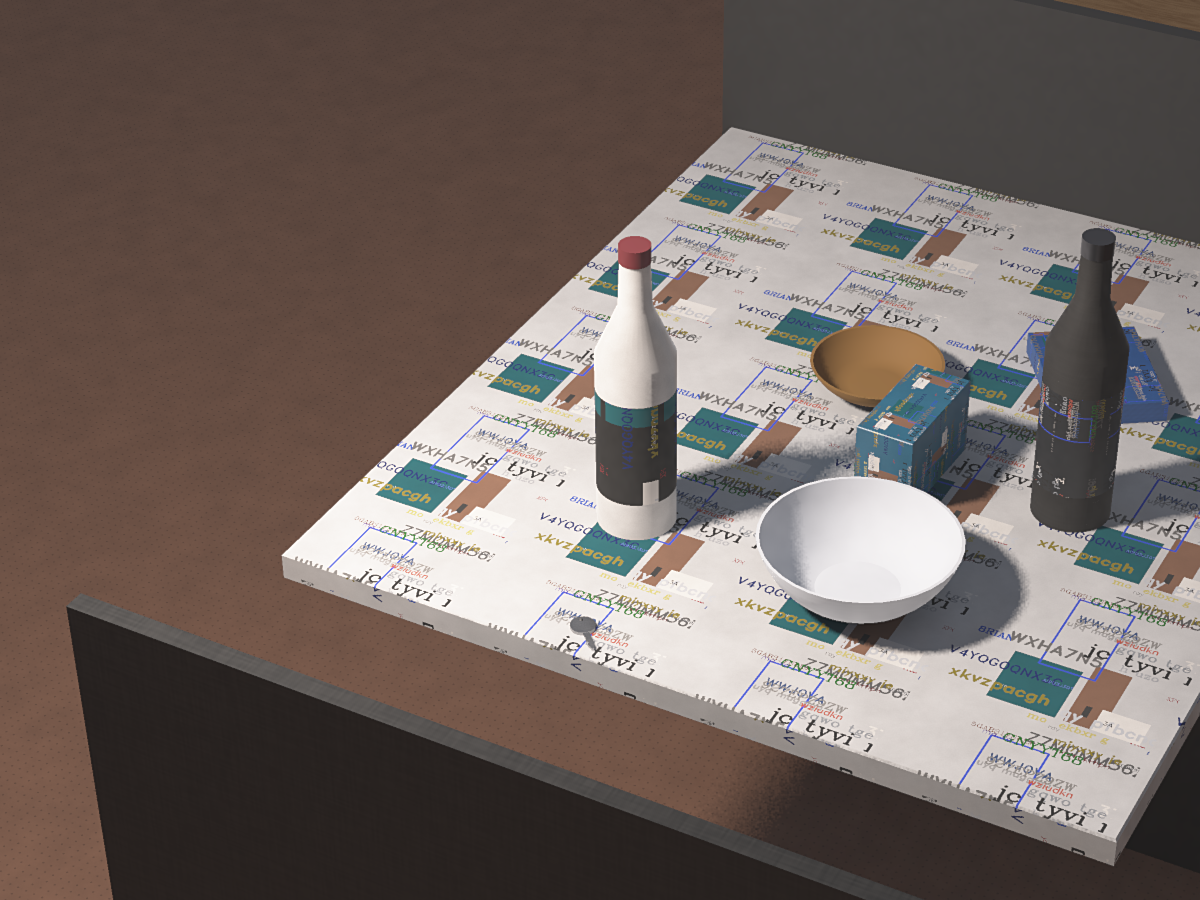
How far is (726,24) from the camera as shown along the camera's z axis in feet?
10.429

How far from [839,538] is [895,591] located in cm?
8.2

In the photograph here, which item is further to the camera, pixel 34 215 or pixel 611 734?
pixel 34 215

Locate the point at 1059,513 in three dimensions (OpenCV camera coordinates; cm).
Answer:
(43.1, 6.0, 259.1)

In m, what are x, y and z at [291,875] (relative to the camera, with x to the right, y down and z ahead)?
(-0.263, 0.363, 2.354)

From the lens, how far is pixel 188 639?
227.5 centimetres

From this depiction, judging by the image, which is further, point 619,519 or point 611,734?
point 611,734

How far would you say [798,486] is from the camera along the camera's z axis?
2.665m

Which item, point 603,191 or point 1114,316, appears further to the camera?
point 603,191

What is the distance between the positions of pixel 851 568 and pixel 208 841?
63.7 cm

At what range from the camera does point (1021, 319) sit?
9.522 feet

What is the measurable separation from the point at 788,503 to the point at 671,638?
0.179 metres

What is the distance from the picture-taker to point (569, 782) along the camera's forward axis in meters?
2.126

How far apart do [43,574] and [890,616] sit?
1.915 m

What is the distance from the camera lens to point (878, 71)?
3110mm

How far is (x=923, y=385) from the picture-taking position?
265.8 cm

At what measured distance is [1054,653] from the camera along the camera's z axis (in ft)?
8.054
